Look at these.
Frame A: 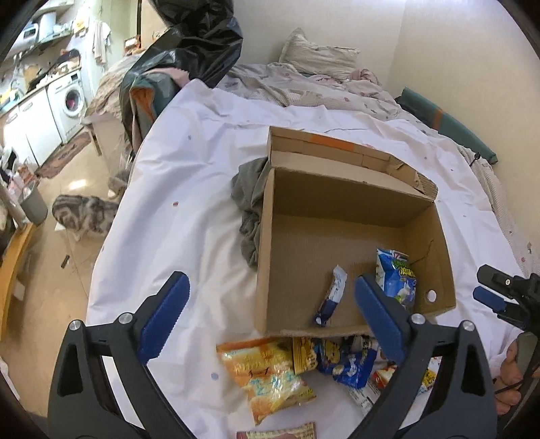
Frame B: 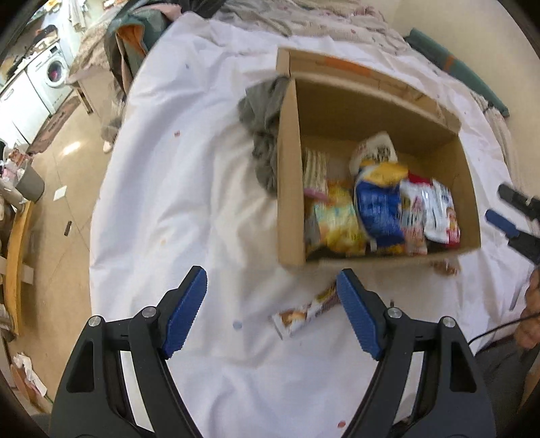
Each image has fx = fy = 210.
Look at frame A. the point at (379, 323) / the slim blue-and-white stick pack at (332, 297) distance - 20 cm
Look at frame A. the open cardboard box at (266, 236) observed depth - 21 cm
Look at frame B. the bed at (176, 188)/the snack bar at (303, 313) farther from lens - the bed
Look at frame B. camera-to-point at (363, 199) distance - 20 cm
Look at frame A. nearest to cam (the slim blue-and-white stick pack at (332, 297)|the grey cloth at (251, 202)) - the slim blue-and-white stick pack
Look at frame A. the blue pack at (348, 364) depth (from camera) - 17 cm
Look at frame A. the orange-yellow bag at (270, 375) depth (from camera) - 17 cm
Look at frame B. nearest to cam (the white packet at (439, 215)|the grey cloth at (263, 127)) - the white packet
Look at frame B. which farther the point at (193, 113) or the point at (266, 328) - the point at (193, 113)
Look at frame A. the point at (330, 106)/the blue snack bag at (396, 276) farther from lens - the point at (330, 106)
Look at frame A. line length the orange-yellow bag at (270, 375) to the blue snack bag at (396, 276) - 21 cm
